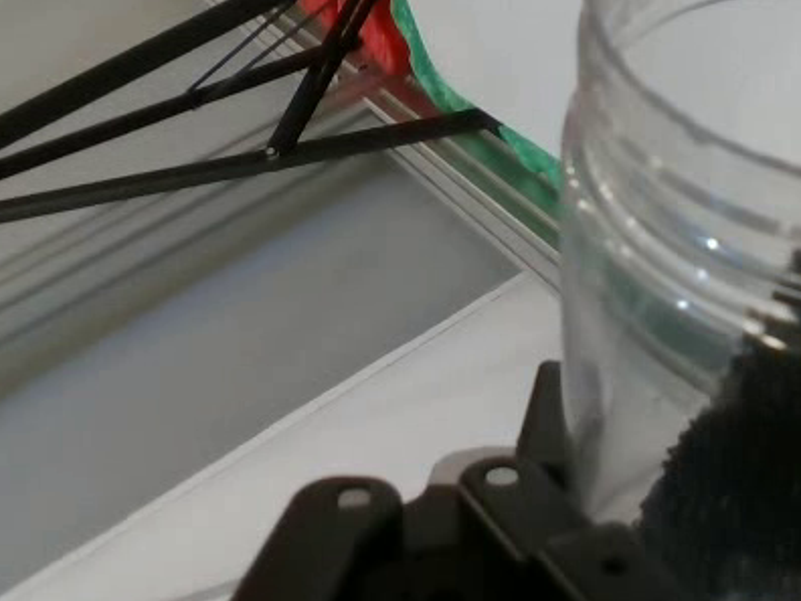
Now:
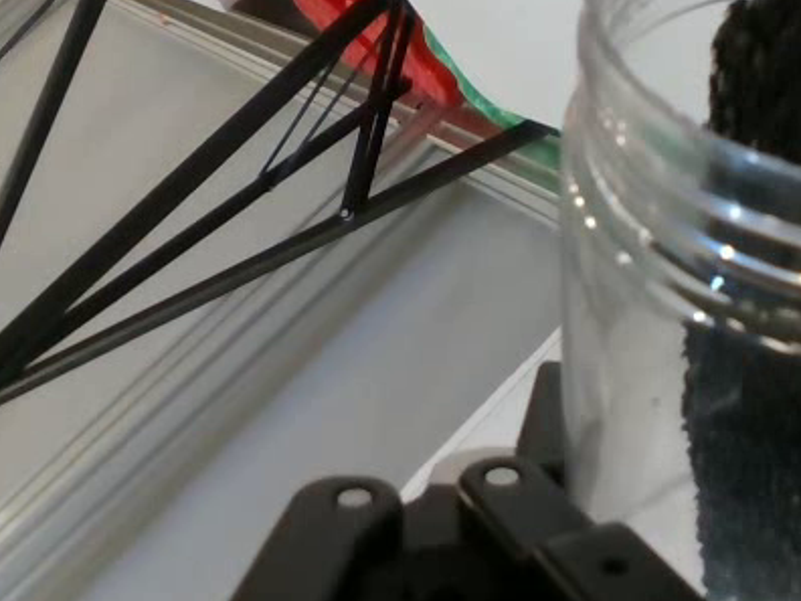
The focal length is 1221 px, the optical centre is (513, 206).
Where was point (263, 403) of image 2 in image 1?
[129, 319]
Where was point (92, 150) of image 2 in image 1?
[11, 21]
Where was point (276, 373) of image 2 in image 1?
[149, 292]
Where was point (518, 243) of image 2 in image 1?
[427, 228]
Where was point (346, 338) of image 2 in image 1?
[230, 277]
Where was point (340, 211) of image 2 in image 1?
[265, 148]
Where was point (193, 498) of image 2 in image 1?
[31, 396]
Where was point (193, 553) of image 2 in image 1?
[17, 451]
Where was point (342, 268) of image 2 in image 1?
[245, 206]
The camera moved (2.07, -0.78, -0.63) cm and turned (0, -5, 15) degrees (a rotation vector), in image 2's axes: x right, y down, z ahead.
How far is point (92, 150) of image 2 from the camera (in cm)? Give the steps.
In image 1: (11, 21)
Lens distortion: small
With the camera's turn undone = (11, 21) rotated by (0, 5, -15) degrees = (101, 145)
Disparity in x = 101 − 92 = 9 px, too small to triangulate
Estimated depth ≈ 194.2 cm
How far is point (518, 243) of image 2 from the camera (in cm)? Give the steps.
In image 1: (427, 228)
Lens distortion: small
With the camera's turn undone = (427, 228) rotated by (0, 5, -15) degrees = (541, 236)
Disparity in x = 541 − 518 = 23 px
Pixels from centre = 541 − 513 = 28 px
Depth = (focal length × move right − pixels from centre × move ahead) ÷ disparity = (1221 × 2.07 − 28 × (-0.63)) ÷ 23 = (2527.47 − (-17.64)) ÷ 23 = 2545.11 ÷ 23 = 110.7 cm
